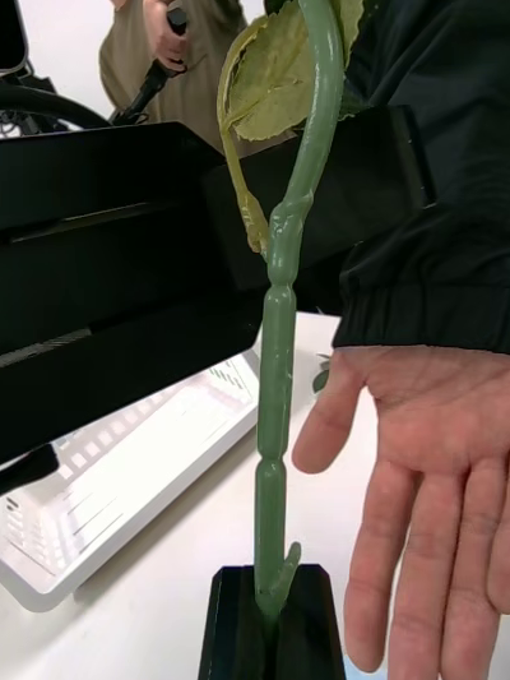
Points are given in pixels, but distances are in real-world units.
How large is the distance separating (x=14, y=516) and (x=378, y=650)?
579mm

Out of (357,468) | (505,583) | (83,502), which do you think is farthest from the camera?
(83,502)

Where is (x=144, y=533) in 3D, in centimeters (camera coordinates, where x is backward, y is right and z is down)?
(-59.5, -13.0, 22.9)

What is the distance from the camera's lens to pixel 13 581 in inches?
20.39

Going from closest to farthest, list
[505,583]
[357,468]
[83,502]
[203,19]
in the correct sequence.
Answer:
1. [505,583]
2. [357,468]
3. [83,502]
4. [203,19]

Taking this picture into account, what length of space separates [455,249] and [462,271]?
0.010 meters

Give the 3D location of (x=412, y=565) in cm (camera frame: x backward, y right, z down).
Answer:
(-20.6, 6.5, 9.3)

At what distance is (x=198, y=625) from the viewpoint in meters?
0.444

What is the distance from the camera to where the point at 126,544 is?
1.960ft

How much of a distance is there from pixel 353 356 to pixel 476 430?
0.219ft

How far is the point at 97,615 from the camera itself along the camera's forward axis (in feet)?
1.716

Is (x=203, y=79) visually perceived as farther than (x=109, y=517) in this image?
Yes

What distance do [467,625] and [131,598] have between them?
41.8 centimetres

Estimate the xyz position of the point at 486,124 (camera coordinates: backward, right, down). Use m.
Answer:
(-0.228, 0.107, -0.100)

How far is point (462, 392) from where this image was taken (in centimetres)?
21.7

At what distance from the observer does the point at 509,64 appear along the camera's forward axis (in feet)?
0.753

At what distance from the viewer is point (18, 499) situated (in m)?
0.715

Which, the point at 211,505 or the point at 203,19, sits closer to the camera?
the point at 211,505

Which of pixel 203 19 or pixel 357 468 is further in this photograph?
pixel 203 19

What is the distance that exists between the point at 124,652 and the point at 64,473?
36.5 centimetres

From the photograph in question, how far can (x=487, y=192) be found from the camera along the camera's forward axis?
0.220 metres

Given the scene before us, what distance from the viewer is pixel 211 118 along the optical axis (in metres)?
1.388

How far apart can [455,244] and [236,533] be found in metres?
0.393
